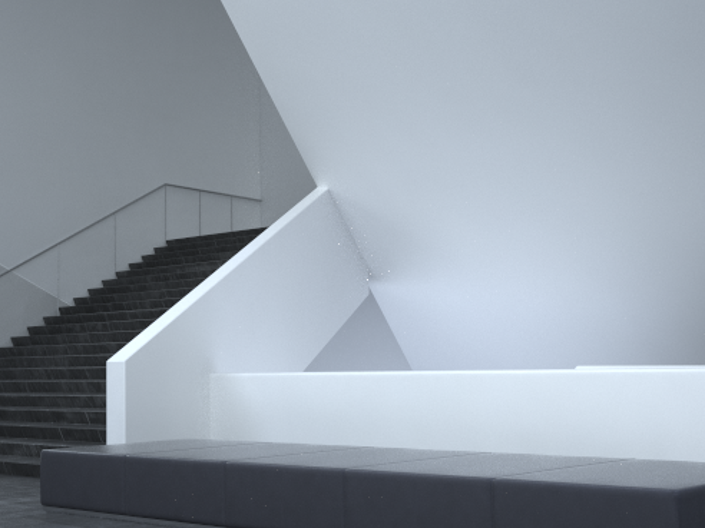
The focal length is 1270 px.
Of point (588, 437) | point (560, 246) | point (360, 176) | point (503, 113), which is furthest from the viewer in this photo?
point (360, 176)

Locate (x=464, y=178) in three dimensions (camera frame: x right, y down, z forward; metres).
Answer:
(1.41, -1.08, 15.89)

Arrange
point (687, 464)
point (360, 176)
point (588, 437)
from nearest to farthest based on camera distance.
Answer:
1. point (687, 464)
2. point (588, 437)
3. point (360, 176)

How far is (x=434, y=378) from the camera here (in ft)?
40.5

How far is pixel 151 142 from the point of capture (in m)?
24.4

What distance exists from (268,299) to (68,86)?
26.3ft

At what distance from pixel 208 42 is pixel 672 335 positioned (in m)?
13.6

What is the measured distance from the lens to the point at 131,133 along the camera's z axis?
23890 mm

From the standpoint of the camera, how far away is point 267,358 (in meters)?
16.3

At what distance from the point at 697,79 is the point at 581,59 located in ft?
4.19

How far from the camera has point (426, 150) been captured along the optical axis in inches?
628

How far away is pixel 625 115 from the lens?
12.9 m

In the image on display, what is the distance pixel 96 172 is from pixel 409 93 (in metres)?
9.52

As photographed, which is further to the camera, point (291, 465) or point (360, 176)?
point (360, 176)

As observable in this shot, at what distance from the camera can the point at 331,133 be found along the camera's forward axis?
56.1 ft

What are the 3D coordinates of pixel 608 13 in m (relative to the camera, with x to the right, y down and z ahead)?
(2.40, -2.35, 11.79)

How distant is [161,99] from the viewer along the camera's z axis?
2475 cm

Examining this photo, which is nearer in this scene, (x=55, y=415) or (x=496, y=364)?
(x=55, y=415)

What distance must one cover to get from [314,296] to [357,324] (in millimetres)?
7580

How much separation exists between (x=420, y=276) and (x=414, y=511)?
1178 centimetres

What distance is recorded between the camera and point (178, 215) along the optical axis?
25.0 metres

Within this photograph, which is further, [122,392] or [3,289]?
[3,289]

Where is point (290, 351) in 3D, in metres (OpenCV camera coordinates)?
(-0.83, 1.16, 17.02)
